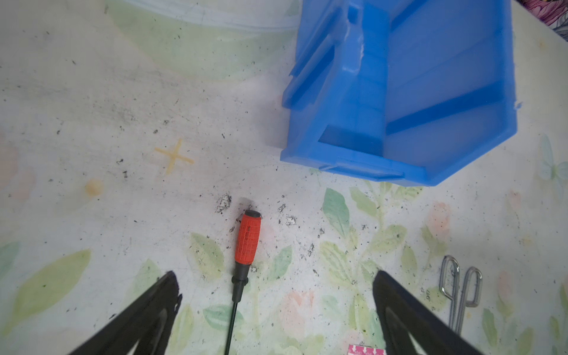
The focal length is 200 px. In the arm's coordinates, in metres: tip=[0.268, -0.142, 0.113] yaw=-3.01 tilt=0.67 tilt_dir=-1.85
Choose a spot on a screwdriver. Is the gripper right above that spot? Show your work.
Screwdriver: at (249, 231)
Spot straight below the gripper: (247, 248)
Error right in the image ≈ 0.002 m
Error up in the image ≈ 0.013 m
Image right, in the arm's axes = (cos(yaw), sin(yaw)) = (cos(-3.01), sin(-3.01)) = (-0.991, -0.131)
Image up, in the arm's axes = (-sin(yaw), cos(yaw)) = (0.131, -0.991)
Move = error right × image right + error up × image up = 0.002 × (-0.991, -0.131) + 0.013 × (0.131, -0.991) = (0.000, -0.013) m
Target = tip + move = (0.268, -0.142) + (0.000, -0.013) = (0.268, -0.155) m
Length of the move = √(0.000² + (-0.013)²) = 0.013 m
Lined up (within 0.02 m)? 0.013 < 0.02, so yes
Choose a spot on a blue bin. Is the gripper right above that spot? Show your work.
Blue bin: at (399, 95)
Spot straight below the gripper: (247, 248)
Error right in the image ≈ 0.181 m
Error up in the image ≈ 0.153 m
Image right, in the arm's axes = (cos(yaw), sin(yaw)) = (cos(-3.01), sin(-3.01)) = (-0.991, -0.131)
Image up, in the arm's axes = (-sin(yaw), cos(yaw)) = (0.131, -0.991)
Move = error right × image right + error up × image up = 0.181 × (-0.991, -0.131) + 0.153 × (0.131, -0.991) = (-0.159, -0.175) m
Target = tip + move = (0.268, -0.142) + (-0.159, -0.175) = (0.109, -0.317) m
Length of the move = √((-0.159)² + (-0.175)²) = 0.236 m
Lined up (within 0.02 m)? 0.236 ≥ 0.02, so no
